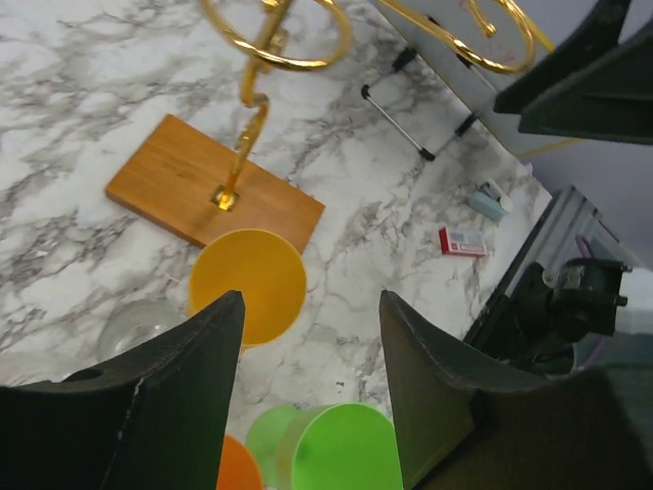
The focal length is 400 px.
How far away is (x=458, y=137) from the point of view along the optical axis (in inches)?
26.25

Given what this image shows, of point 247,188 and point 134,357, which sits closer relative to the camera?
point 134,357

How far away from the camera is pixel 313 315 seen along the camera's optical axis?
464mm

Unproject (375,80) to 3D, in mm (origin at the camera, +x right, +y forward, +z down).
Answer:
(74, 639, -272)

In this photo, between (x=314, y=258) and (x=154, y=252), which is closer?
(x=154, y=252)

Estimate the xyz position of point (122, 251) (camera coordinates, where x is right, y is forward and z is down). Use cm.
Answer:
(-21.3, 40.8, 0.2)

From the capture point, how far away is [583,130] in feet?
0.773

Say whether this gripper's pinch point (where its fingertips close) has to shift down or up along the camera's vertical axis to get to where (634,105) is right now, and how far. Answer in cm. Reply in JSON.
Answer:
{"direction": "up", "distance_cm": 10.1}

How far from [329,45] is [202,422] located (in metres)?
0.640

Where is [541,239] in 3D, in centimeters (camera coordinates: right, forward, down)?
(35.0, 65.8, -1.7)

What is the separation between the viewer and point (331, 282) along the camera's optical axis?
486 millimetres

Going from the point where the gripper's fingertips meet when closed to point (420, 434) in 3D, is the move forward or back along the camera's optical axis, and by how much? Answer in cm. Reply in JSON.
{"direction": "back", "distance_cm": 6.2}

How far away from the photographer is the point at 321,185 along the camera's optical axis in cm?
53.0

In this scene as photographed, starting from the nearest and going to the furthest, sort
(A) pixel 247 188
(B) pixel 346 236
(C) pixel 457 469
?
1. (C) pixel 457 469
2. (A) pixel 247 188
3. (B) pixel 346 236

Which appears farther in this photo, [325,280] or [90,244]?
[325,280]

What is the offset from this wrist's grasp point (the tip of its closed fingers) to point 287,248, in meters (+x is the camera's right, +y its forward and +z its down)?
(-0.025, 0.151, -0.020)

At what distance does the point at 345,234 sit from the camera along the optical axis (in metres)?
0.518

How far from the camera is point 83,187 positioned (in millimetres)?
415

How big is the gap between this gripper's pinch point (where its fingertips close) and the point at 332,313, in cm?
32.9

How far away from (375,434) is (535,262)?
460 mm

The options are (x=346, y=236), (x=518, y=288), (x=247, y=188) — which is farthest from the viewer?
(x=518, y=288)

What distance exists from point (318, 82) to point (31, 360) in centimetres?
49.0

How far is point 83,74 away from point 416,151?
1.485 ft

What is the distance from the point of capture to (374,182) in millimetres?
566

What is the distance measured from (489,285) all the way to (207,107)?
0.459m

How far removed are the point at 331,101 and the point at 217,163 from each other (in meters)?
0.217

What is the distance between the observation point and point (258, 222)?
45.4 centimetres
